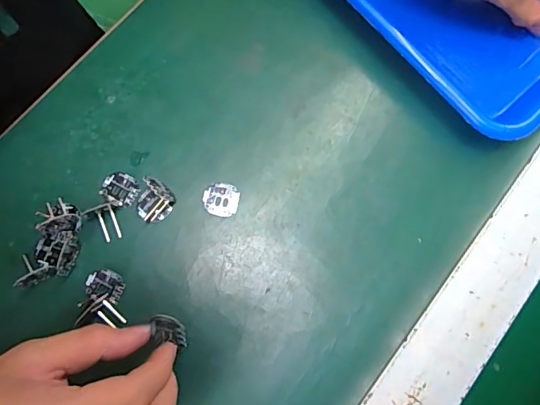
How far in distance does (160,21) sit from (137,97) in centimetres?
6.4

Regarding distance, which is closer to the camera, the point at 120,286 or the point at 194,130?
the point at 120,286

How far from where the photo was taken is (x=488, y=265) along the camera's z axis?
314 mm

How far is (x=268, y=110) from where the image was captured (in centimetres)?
32.5

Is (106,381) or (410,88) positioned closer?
(106,381)

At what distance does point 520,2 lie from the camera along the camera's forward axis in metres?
0.306

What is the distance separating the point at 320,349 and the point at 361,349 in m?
0.026

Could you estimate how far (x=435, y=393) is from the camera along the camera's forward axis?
29.3 cm

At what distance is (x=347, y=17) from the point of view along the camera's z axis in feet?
1.127

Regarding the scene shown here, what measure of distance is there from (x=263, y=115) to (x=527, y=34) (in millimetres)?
213

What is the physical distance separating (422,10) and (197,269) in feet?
0.858

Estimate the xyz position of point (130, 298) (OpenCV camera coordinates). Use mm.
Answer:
(-90, 61, 289)

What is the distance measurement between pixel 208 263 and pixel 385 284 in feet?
0.391

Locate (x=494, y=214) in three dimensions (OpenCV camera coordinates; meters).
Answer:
(0.159, 0.008, 0.323)

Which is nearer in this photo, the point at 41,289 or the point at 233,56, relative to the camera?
the point at 41,289

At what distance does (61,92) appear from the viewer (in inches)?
12.39

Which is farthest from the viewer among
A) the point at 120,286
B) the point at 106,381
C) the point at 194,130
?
the point at 194,130

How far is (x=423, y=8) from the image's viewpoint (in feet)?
1.154

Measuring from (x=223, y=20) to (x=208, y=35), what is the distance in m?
0.017

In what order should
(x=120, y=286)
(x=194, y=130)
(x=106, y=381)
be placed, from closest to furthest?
(x=106, y=381) < (x=120, y=286) < (x=194, y=130)

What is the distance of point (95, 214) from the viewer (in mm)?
297

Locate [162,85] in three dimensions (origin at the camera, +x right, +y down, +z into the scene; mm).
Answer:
(-78, -85, 324)

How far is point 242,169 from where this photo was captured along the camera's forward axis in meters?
0.314
